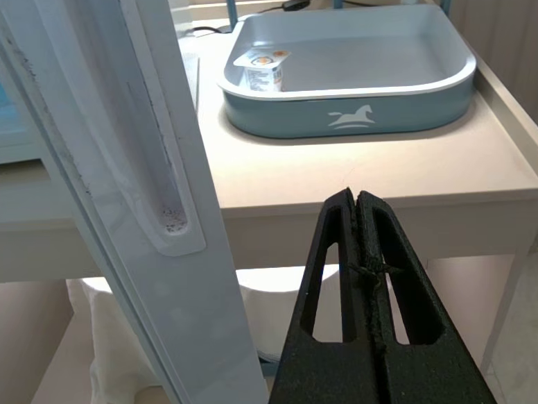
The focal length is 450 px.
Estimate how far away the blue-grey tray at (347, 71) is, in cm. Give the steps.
Actual size ~ 32.9 cm
Edges: (217, 80), (476, 63)
Size in pixels = sqrt((476 - 217)**2 + (80 - 63)**2) = 260 px
Depth = focal length * actual size / size in pixels = 450 * 32.9 / 260 = 56.9 cm
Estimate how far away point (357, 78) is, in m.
0.692
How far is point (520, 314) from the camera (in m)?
1.394
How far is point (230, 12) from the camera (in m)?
0.879
